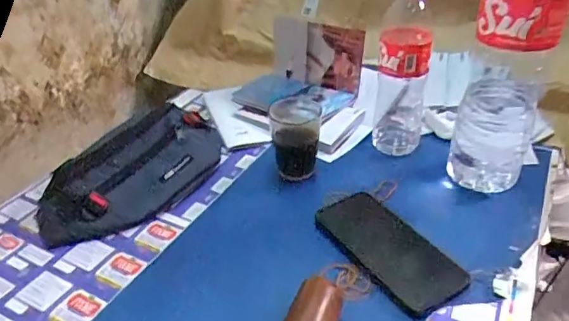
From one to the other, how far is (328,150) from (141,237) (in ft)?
0.904

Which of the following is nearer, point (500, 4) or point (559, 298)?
point (500, 4)

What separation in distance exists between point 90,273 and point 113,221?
0.256 ft

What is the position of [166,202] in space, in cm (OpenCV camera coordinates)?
(-14.4, 5.1, 59.3)

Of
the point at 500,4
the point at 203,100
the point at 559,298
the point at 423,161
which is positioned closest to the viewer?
the point at 500,4

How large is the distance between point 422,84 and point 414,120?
82mm

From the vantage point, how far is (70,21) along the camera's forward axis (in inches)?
28.82

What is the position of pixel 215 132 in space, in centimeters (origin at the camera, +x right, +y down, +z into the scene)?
(-10.0, -4.0, 70.4)

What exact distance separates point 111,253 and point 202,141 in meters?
0.194

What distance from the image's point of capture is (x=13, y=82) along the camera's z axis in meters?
0.669

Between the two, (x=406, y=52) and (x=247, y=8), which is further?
(x=247, y=8)

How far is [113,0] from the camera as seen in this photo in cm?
80.5

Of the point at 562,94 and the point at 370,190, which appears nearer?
the point at 370,190

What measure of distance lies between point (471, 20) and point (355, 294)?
44.2 centimetres

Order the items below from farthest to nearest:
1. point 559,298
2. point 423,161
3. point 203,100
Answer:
point 559,298, point 203,100, point 423,161

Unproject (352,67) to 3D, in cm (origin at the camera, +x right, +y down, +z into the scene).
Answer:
(10.5, -14.3, 74.6)

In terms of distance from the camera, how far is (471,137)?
576 mm

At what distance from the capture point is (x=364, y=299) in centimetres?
46.9

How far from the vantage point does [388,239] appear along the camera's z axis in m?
0.508

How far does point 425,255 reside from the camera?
0.490 m

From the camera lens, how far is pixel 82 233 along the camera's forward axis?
1.817 feet

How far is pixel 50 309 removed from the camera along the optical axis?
0.469 m

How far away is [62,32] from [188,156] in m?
0.295
